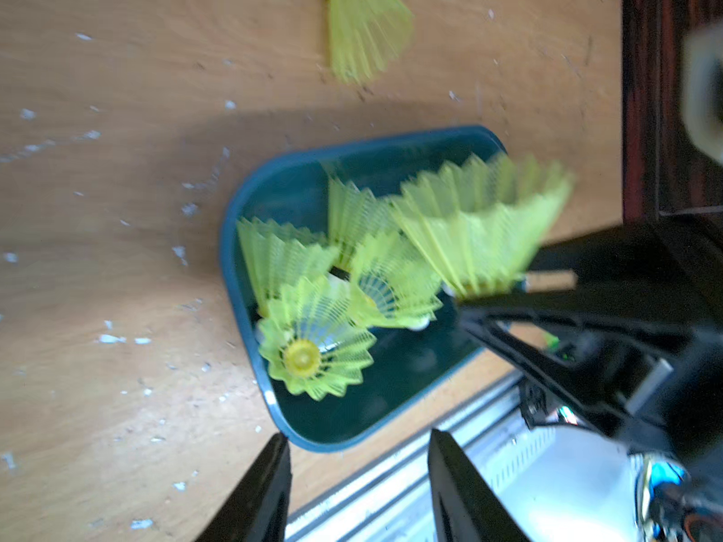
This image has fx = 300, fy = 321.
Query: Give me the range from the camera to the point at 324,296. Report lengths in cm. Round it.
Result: 19 cm
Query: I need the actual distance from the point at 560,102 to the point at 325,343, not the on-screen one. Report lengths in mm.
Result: 465 mm
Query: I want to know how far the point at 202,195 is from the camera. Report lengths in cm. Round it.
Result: 20 cm
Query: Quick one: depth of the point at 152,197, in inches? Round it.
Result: 7 in
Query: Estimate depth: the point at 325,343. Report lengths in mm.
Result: 196 mm
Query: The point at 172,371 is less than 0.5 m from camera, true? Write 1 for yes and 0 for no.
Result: 1
